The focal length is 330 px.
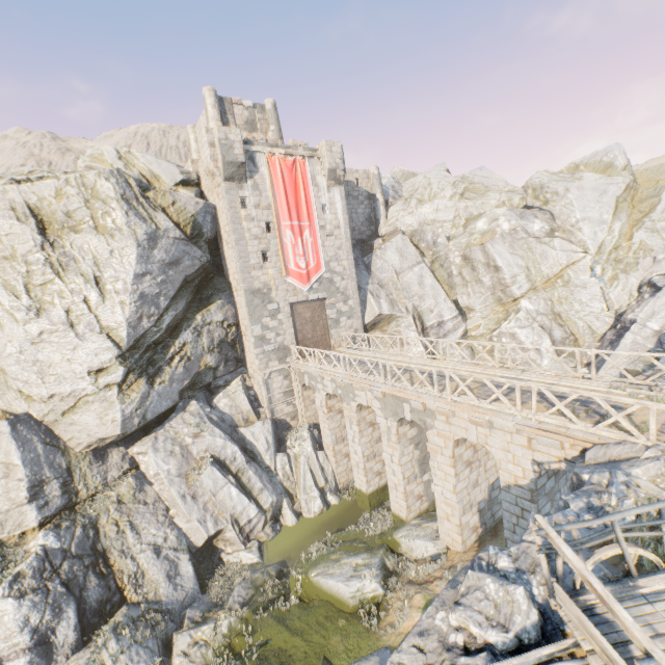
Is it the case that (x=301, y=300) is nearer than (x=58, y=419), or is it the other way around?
(x=58, y=419)

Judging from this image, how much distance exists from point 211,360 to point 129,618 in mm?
12323

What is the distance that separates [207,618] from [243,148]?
23910 millimetres

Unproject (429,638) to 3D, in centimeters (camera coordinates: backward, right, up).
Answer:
(-443, 130, -408)

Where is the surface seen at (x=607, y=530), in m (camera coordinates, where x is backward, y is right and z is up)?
(-4.25, 3.51, -2.53)

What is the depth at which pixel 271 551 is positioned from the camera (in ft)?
57.7

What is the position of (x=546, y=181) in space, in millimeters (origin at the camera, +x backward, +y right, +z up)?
(-28125, 18062, 12788)

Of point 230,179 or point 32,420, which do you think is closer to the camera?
point 32,420

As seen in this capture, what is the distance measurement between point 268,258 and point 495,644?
20.6 meters

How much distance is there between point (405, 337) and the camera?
19.2 m

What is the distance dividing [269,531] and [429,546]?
894cm

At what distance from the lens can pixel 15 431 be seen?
50.4ft

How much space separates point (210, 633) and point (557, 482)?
14.1 metres

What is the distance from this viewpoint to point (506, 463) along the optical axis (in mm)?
11086

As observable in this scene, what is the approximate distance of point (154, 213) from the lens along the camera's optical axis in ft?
62.2

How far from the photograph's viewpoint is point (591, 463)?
7926 mm

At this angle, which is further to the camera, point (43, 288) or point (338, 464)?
point (338, 464)

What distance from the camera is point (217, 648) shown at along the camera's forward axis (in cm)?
1233

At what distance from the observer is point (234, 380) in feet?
73.5

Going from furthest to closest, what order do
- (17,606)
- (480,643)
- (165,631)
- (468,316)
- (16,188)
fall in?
(468,316) → (16,188) → (165,631) → (17,606) → (480,643)

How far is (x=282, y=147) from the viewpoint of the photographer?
2189 centimetres

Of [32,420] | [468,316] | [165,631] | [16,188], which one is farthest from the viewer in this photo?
[468,316]

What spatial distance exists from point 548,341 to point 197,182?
27158 millimetres
